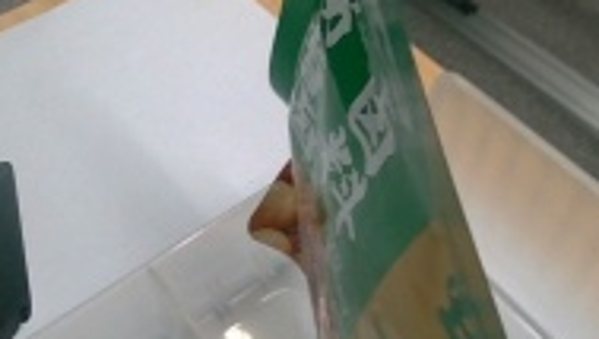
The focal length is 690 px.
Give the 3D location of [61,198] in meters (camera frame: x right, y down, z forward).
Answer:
(-0.125, 0.015, 0.362)

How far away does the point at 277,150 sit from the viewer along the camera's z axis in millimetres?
376

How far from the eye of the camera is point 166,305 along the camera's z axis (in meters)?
0.276

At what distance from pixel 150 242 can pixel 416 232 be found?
0.763 feet

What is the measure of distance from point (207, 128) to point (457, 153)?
15.2cm

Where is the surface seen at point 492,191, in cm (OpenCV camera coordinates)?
(8.0, 0.9, 28.6)

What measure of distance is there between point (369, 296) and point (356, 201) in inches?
0.86

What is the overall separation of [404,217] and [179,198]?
0.783ft

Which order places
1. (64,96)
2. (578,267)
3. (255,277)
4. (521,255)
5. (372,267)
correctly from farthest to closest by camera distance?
(64,96)
(255,277)
(521,255)
(578,267)
(372,267)

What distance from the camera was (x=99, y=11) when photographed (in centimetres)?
44.8

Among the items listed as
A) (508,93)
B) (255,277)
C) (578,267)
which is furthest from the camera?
(508,93)

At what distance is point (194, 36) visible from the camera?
431 mm

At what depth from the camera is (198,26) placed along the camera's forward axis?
436mm

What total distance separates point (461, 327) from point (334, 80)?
70 mm

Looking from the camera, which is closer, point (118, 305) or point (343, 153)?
point (343, 153)

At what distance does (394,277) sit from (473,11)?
51.70 inches

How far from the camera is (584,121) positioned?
119.4 centimetres

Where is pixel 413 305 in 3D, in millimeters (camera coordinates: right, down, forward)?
(22, 27, 136)

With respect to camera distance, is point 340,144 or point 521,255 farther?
point 521,255

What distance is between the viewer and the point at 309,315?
316 millimetres

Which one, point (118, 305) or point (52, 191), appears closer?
point (118, 305)

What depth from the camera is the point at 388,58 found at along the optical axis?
0.132 meters

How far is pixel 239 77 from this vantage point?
409 millimetres
